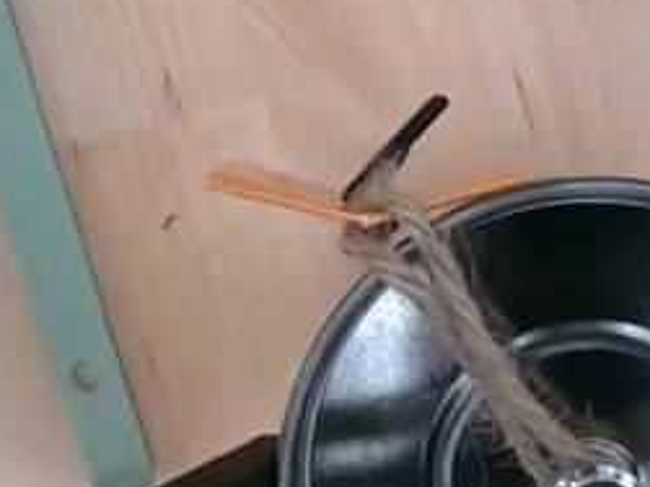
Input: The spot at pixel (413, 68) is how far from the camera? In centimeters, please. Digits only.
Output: 18.0
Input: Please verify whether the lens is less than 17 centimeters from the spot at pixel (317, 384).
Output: Yep.
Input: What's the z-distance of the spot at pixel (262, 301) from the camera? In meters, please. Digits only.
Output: 0.190
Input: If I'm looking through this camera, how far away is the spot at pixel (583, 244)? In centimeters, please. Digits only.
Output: 9.4
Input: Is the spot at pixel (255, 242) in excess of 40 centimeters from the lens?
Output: Nope.
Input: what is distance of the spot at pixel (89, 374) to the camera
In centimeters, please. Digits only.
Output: 19.9
